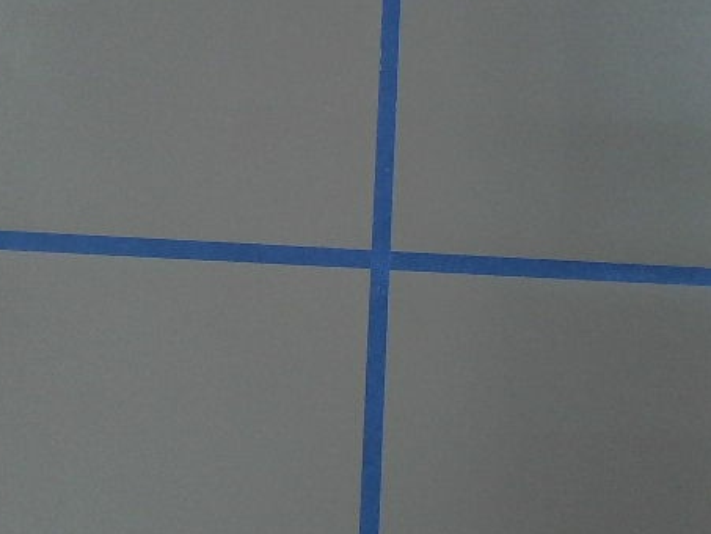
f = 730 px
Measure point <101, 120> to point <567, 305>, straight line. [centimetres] 26.3 centimetres
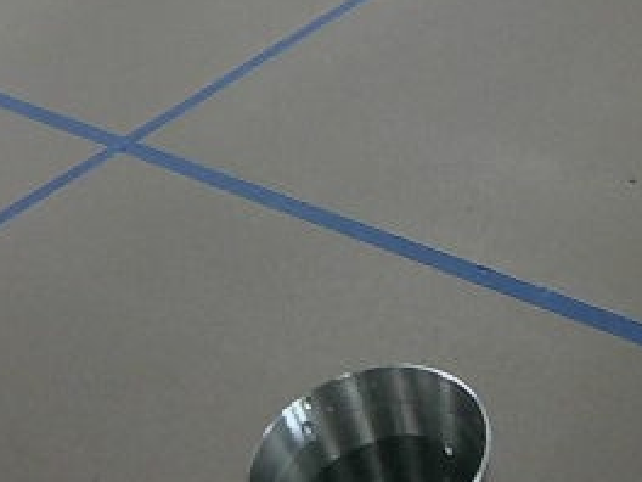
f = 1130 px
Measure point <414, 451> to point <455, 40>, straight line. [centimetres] 41.3 centimetres
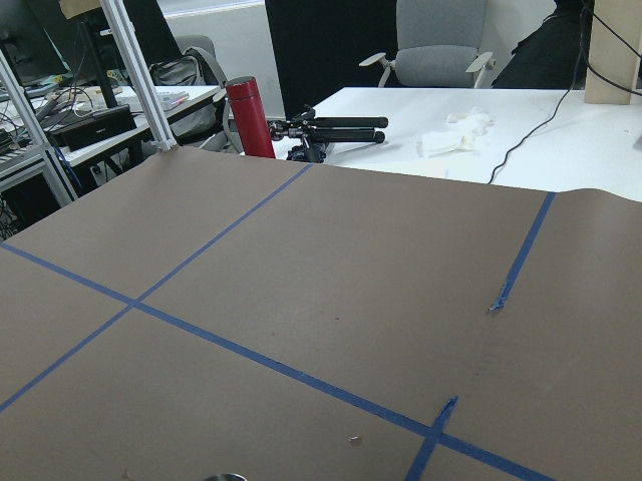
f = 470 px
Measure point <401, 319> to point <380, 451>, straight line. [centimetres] 14.7 centimetres
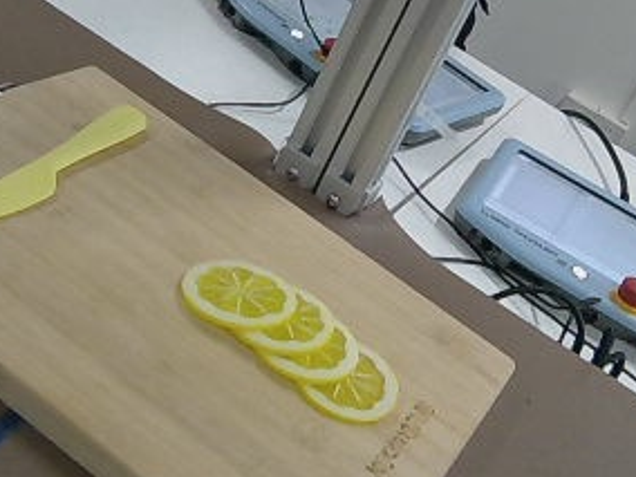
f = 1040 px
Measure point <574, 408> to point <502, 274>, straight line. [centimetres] 30.2 centimetres
